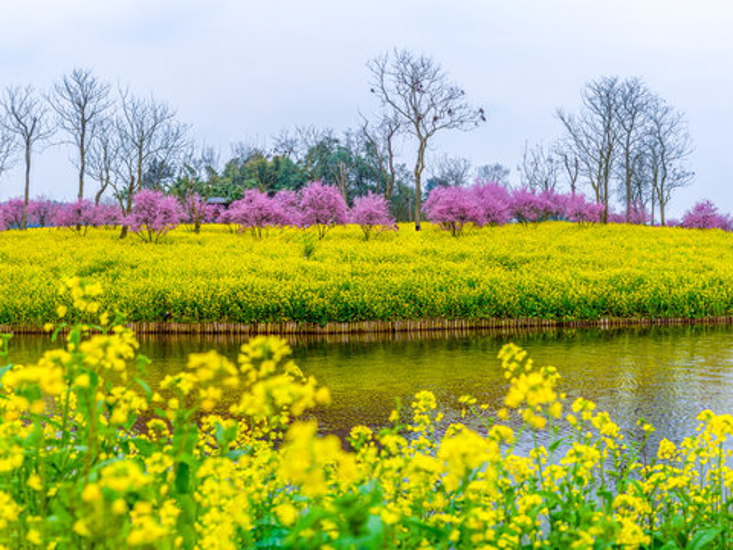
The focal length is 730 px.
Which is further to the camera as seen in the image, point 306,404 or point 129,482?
point 306,404

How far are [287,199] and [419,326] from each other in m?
23.6

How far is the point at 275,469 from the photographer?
4422mm

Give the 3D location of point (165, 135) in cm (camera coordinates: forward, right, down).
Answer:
(4601, -1301, -907)

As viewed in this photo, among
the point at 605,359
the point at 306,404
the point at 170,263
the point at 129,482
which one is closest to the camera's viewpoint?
the point at 129,482

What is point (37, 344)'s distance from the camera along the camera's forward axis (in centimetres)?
1484

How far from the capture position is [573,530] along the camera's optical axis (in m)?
2.84

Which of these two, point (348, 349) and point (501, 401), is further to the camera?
point (348, 349)

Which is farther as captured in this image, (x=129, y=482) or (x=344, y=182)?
(x=344, y=182)

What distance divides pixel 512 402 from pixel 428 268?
2025 centimetres

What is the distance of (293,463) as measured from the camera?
1.55 meters

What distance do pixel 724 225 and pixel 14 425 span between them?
57.6m

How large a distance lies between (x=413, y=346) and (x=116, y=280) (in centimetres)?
997

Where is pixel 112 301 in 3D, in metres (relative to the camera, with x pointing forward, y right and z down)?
(17.51, -6.32, 0.66)

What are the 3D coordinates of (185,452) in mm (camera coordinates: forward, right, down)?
(2393, -608, 598)

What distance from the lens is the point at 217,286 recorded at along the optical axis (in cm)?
1843

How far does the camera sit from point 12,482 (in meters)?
2.53

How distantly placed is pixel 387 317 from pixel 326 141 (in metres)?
50.2

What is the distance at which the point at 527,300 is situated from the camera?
62.7 feet

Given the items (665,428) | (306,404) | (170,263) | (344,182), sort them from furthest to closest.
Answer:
(344,182) → (170,263) → (665,428) → (306,404)

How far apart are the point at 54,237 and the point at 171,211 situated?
6914 millimetres

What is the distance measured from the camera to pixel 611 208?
6637 centimetres

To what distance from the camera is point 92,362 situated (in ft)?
8.02
